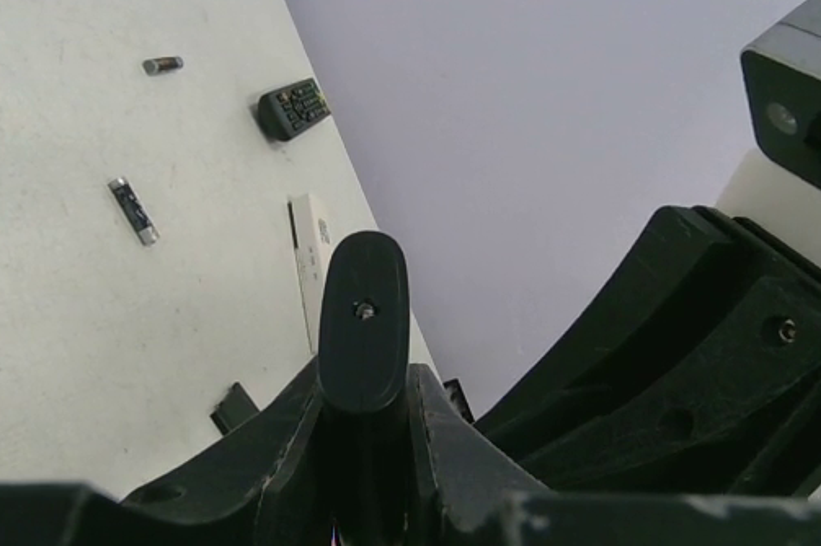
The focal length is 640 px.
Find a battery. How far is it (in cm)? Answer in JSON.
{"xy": [126, 198], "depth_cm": 38.4}
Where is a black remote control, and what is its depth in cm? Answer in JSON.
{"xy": [292, 108], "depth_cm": 62.8}
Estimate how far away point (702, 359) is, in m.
0.161
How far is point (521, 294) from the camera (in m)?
0.811
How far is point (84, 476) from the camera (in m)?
0.296
